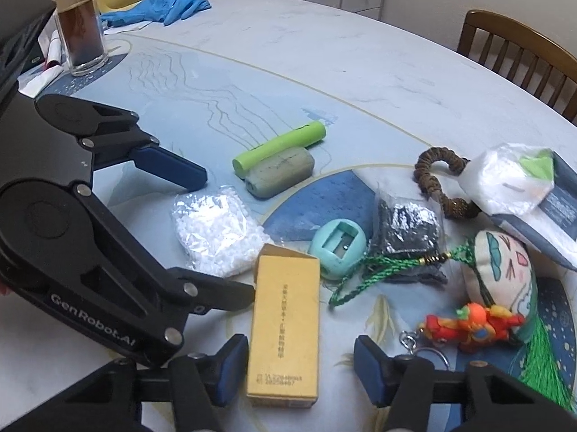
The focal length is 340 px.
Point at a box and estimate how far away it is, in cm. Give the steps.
Pixel: (286, 315)
Edge pixels: (252, 325), (318, 326)
Apparent size = sqrt((318 - 252)^2 + (326 - 325)^2) = 66 px
Real size ≈ 3.0 cm
Depth = focal length * real size / apparent size = 340 * 3.0 / 66 = 15.5 cm
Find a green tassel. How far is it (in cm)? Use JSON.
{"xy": [541, 374], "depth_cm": 16.8}
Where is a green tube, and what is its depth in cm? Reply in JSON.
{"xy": [308, 134], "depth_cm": 25.3}
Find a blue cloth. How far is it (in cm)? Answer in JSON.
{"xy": [169, 6], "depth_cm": 43.9}
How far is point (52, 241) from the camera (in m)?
0.09
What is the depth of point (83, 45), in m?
0.32
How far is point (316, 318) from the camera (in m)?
0.15
